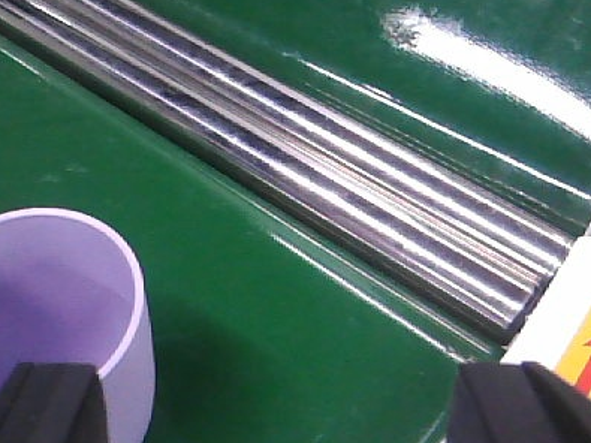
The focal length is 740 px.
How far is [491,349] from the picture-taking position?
0.350 metres

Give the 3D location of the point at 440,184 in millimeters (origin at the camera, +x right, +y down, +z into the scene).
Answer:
(77, -20, 399)

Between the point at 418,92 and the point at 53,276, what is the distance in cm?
24.6

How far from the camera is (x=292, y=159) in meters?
0.406

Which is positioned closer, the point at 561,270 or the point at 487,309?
the point at 561,270

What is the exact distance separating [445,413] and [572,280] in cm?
7.8

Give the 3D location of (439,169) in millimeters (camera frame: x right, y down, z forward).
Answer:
(78, -28, 404)

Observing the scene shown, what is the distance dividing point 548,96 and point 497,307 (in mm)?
146

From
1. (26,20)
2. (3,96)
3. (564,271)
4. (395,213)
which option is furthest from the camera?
(26,20)

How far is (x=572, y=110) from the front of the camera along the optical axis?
1.405 ft

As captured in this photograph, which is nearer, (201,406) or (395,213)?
(201,406)

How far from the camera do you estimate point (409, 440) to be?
0.315 metres

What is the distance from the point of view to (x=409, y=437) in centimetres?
31.6

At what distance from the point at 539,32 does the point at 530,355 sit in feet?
0.795

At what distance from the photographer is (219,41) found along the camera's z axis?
0.464 metres

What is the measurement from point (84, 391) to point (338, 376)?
0.789 feet

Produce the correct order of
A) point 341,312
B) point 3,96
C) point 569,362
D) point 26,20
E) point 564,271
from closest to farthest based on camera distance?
point 569,362 < point 564,271 < point 341,312 < point 3,96 < point 26,20

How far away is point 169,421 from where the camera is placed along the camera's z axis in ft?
1.044

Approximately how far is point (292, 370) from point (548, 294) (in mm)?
114

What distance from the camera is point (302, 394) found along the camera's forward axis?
32.6cm

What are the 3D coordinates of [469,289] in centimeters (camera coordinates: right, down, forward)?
(8.4, 3.3, 36.3)

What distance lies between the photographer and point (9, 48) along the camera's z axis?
0.455 metres
